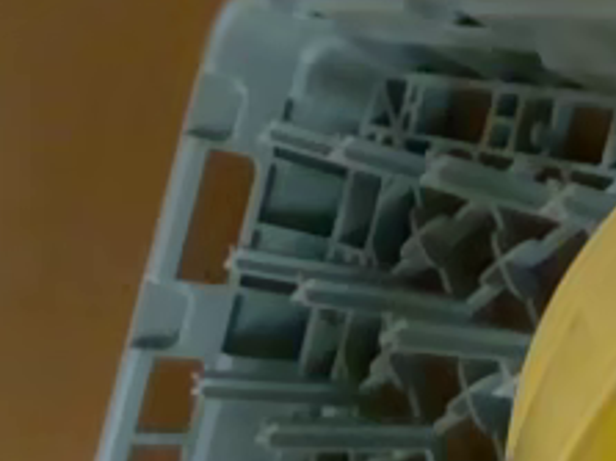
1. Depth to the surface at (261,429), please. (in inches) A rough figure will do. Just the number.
17
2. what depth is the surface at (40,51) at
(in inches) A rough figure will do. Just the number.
22
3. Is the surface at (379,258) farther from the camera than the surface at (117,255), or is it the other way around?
surface at (117,255)
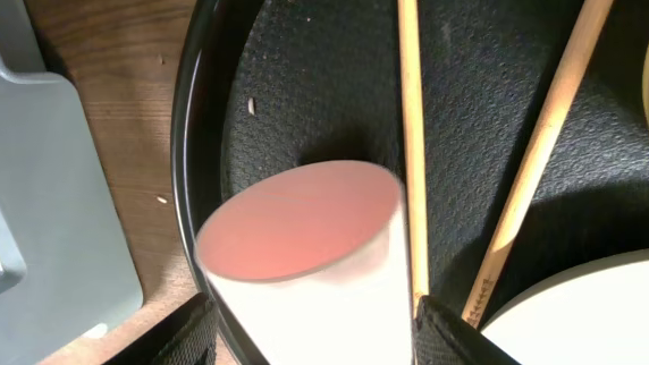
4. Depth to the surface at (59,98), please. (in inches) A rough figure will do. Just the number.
8
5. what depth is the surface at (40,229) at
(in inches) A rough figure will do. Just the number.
8
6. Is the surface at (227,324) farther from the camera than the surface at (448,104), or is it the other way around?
surface at (227,324)
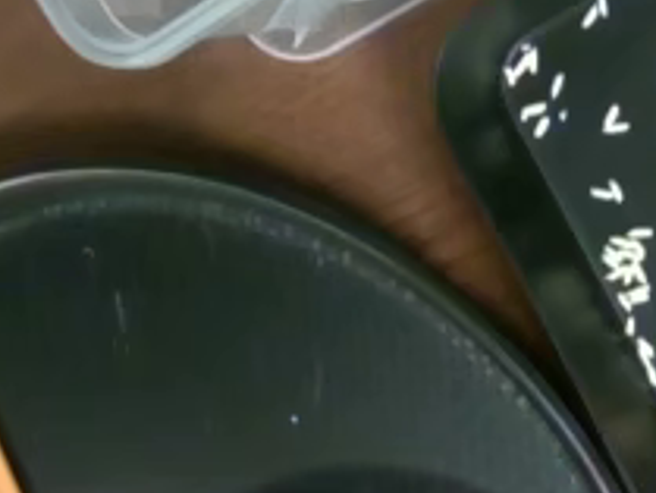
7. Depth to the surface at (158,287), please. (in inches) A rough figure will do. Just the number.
13
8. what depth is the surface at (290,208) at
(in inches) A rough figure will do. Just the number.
12
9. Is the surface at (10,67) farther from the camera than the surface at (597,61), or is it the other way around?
surface at (10,67)
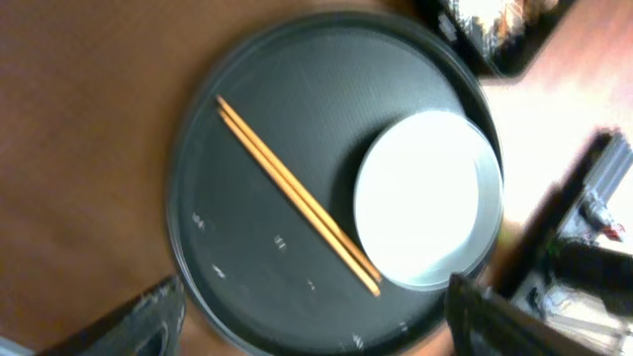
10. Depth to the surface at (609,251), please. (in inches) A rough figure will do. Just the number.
15
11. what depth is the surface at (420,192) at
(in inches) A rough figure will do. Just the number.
14
